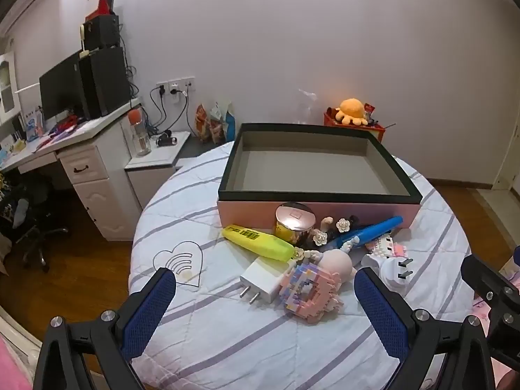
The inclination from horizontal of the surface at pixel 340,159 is 2°.
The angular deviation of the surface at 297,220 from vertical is 83°.
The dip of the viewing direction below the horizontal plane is 38°.
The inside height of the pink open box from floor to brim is 52 millimeters.
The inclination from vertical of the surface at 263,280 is 88°.
